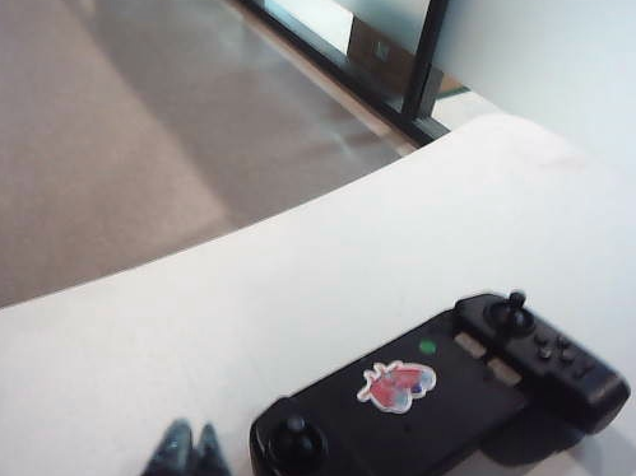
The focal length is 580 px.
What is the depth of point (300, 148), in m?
1.872
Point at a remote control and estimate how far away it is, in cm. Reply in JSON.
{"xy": [344, 449], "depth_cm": 31.2}
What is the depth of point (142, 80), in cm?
214.0
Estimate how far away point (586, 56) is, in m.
1.319
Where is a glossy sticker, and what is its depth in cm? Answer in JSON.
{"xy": [398, 383], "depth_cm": 35.5}
